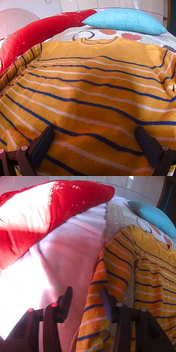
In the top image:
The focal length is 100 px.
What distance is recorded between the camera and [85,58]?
0.222 metres

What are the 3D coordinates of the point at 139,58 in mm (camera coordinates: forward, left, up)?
(190, -114, 70)

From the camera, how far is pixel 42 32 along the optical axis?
491 mm

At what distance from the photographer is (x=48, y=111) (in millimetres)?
126

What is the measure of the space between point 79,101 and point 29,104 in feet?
0.302

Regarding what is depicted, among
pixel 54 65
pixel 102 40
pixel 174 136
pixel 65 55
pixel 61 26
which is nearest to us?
pixel 174 136

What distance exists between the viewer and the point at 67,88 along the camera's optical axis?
151mm

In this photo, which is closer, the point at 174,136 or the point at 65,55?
the point at 174,136

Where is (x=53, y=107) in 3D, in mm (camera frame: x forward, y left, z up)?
(130, 50, -27)

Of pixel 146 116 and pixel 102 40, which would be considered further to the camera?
pixel 102 40

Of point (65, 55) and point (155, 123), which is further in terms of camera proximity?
point (65, 55)

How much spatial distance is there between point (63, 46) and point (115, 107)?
0.309m

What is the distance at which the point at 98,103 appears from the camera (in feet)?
0.389

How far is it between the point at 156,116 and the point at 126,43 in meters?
0.235

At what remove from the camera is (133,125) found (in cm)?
9.2

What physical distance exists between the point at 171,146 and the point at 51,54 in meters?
0.365

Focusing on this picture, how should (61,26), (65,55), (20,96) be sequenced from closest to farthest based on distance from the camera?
(20,96) → (65,55) → (61,26)

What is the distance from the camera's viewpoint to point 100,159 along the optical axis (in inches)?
2.74

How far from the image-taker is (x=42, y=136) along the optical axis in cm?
8.1

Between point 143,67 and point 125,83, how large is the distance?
6.5 centimetres

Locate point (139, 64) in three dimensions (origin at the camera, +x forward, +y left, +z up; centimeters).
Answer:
(17.5, -10.3, 5.1)

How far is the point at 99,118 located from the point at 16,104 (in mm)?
161

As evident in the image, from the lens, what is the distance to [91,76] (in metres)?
0.164
